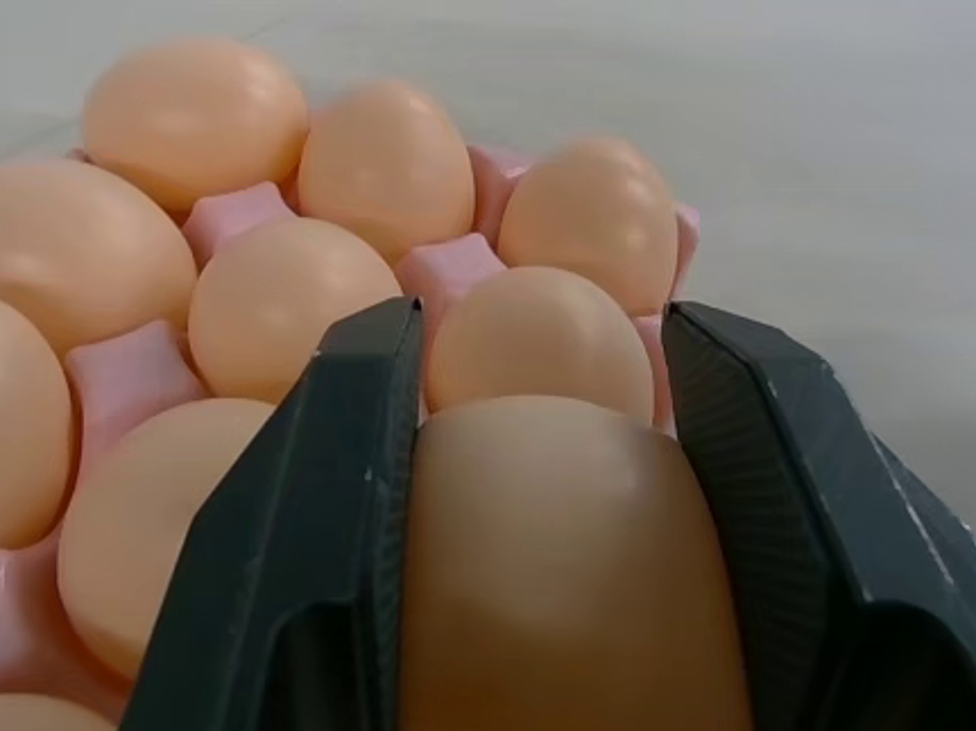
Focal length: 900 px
The estimated width of the smooth pale-orange egg at (193, 118) is 45 mm.
